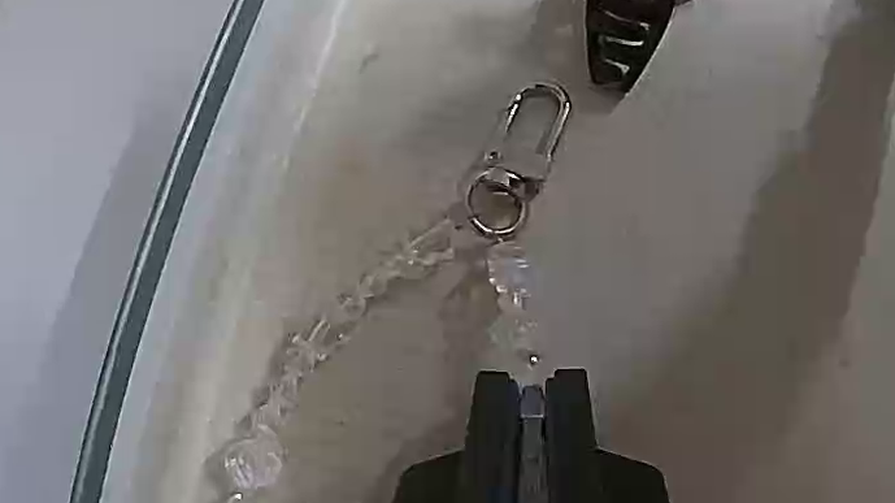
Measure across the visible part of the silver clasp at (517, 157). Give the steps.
Real span: about 3.2 cm
Opposite edges: (478, 233), (556, 85)
Apparent span = sqrt((556 - 478)^2 + (233 - 85)^2) = 167 px
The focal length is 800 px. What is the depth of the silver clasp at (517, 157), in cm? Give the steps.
Distance from the camera = focal length * real span / apparent span = 800 * 3.2 / 167 = 15.3 cm
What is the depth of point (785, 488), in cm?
12.4
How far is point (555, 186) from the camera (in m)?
0.14
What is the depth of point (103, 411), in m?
0.10
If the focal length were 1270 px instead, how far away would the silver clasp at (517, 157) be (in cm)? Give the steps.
Distance from the camera = focal length * real span / apparent span = 1270 * 3.2 / 167 = 24.3 cm
